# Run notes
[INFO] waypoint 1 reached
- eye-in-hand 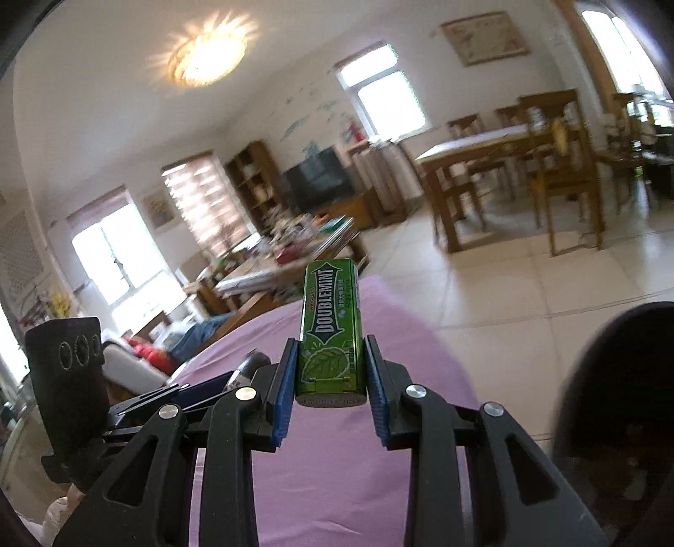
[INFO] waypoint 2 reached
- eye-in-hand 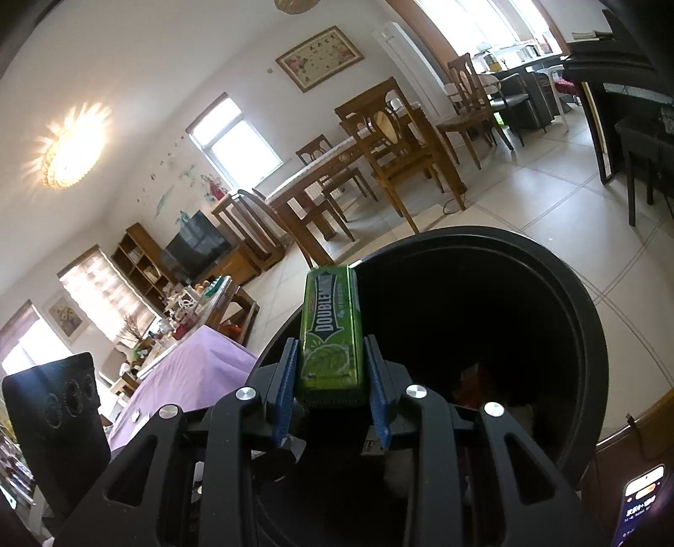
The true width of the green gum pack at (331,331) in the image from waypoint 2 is 30 millimetres.
